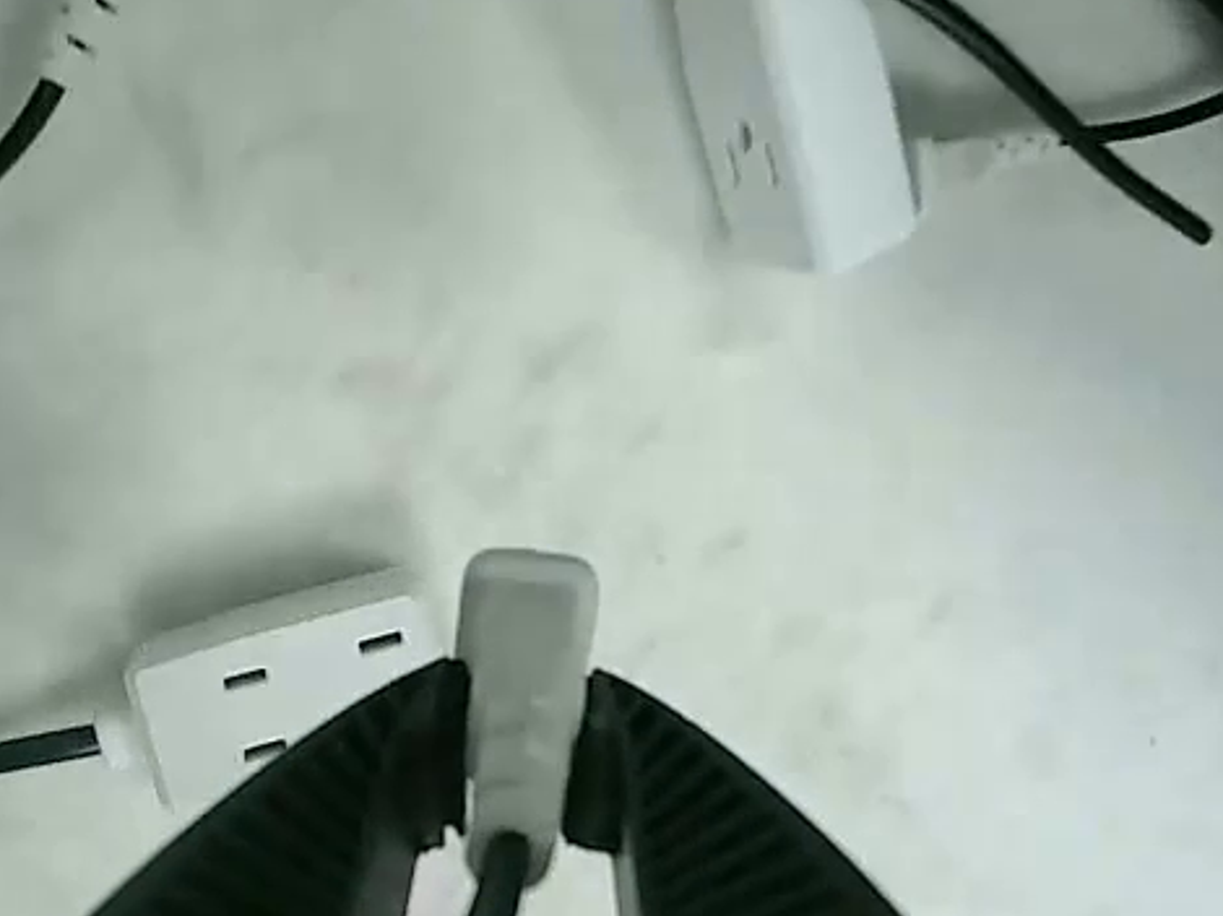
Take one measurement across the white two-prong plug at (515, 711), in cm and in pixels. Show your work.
Real size ≈ 2.9 cm
Edges: (501, 833), (535, 551)
Size in pixels = √((535 − 501)² + (833 − 551)²) = 284 px
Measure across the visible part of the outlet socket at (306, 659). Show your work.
Real size ≈ 5.0 cm
Edges: (143, 741), (417, 604)
Size in pixels = √((417 − 143)² + (741 − 604)²) = 306 px
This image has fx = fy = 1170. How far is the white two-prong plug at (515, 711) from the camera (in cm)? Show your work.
Depth = focal length × real size ÷ size in pixels = 1170 × 2.9 ÷ 284 = 11.9 cm
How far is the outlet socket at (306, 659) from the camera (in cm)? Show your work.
Depth = focal length × real size ÷ size in pixels = 1170 × 5.0 ÷ 306 = 19.1 cm
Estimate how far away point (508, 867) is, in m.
0.111
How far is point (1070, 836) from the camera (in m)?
0.239
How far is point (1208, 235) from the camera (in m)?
0.231
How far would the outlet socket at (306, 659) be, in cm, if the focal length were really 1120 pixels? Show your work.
Depth = focal length × real size ÷ size in pixels = 1120 × 5.0 ÷ 306 = 18.3 cm
